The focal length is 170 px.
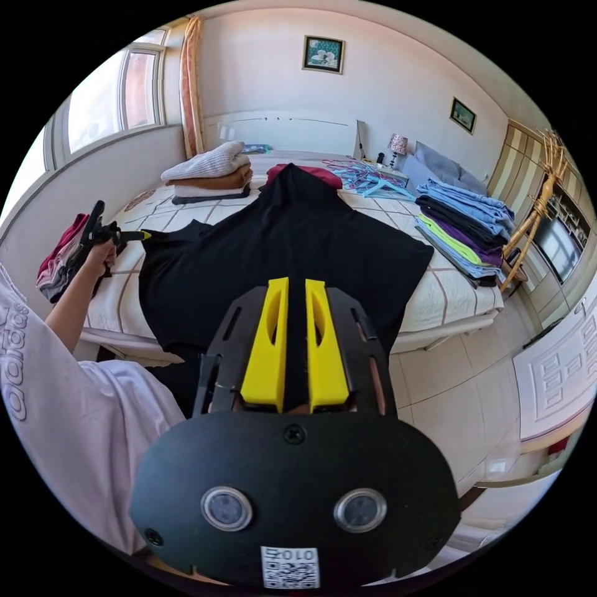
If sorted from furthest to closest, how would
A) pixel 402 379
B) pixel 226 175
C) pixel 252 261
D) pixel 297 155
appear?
pixel 297 155
pixel 402 379
pixel 226 175
pixel 252 261

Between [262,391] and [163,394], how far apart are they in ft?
0.994

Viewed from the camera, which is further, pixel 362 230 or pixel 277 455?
pixel 362 230

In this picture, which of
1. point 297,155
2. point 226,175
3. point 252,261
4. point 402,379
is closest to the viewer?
point 252,261

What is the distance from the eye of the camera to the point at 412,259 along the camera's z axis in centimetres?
47.2

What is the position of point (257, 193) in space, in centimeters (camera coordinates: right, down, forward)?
(-18.8, -51.6, 70.8)

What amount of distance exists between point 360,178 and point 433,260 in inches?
28.33

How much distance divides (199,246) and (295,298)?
0.310 metres

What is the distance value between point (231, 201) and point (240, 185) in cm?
8.2

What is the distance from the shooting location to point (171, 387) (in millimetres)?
260

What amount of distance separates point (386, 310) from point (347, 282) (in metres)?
0.112

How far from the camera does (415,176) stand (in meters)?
1.486

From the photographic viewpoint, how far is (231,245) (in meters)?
0.445

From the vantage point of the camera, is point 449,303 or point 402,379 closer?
point 449,303

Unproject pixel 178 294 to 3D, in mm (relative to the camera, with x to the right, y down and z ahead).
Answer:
(-281, -22, 354)

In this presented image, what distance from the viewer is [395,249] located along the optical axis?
1.620 feet

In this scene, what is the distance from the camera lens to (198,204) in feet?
2.095

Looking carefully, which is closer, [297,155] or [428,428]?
[428,428]

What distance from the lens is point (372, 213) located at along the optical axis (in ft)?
2.190

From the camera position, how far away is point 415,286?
1.345 feet

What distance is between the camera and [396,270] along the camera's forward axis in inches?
17.11

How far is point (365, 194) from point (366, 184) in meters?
0.154

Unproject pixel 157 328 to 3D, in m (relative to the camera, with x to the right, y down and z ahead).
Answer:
(-0.327, 0.058, 0.326)
